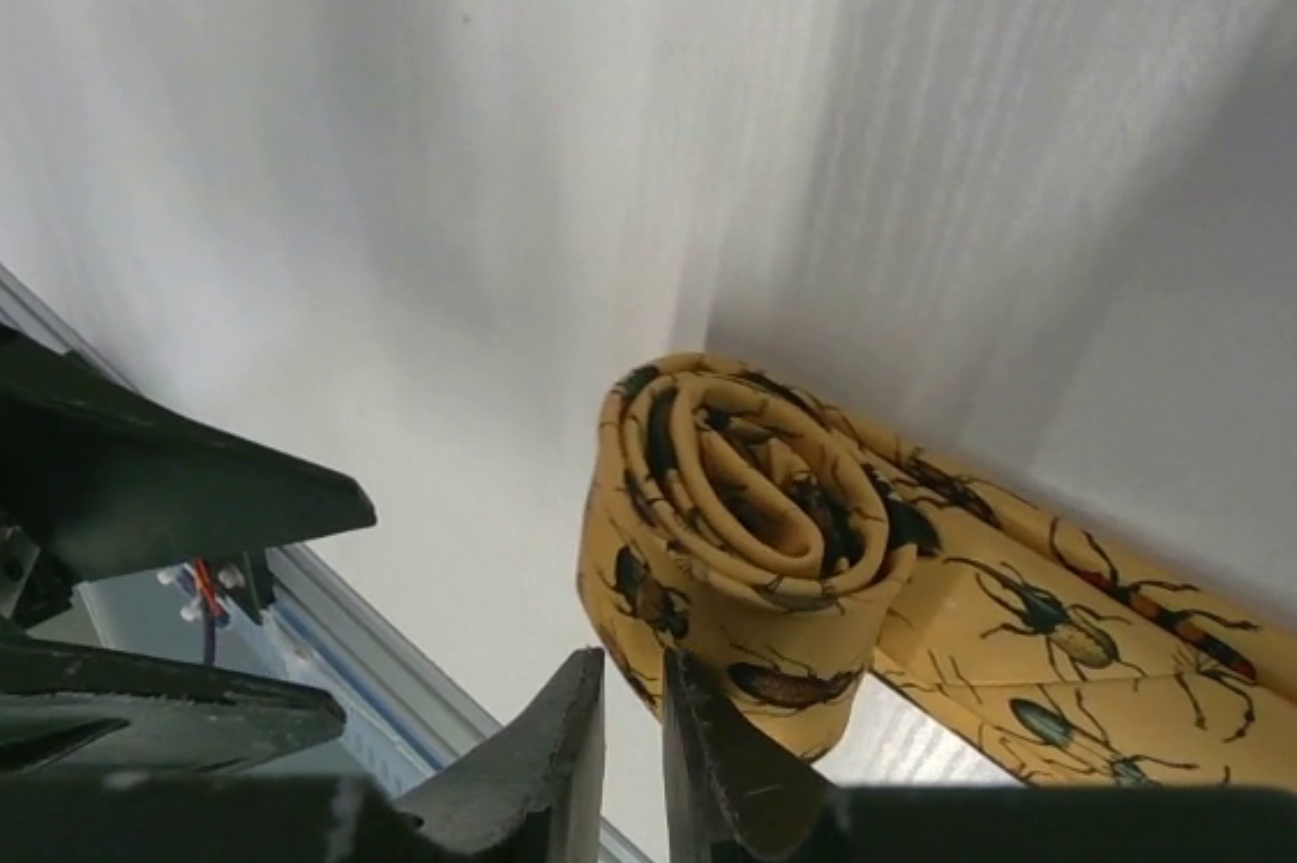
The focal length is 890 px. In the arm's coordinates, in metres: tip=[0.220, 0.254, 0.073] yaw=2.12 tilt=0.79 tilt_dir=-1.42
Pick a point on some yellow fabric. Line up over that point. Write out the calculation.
Yellow fabric: at (774, 536)
Going straight down, the gripper lands at: (632, 643)
Offset right in the picture ≈ 0.012 m
Offset up in the picture ≈ 0.015 m
Picture right, in the arm's axes = (cos(yaw), sin(yaw)) = (cos(2.12), sin(2.12)) = (-0.522, 0.853)
Picture up, in the arm's axes = (-sin(yaw), cos(yaw)) = (-0.853, -0.522)
Move = offset right * picture right + offset up * picture up = 0.012 * (-0.522, 0.853) + 0.015 * (-0.853, -0.522) = (-0.019, 0.002) m
New position = tip + move = (0.220, 0.254) + (-0.019, 0.002) = (0.201, 0.256) m
Distance to move = sqrt((-0.019)^2 + 0.002^2) = 0.019 m
Already lined up (within 0.02 m)? 0.019 < 0.02, so yes
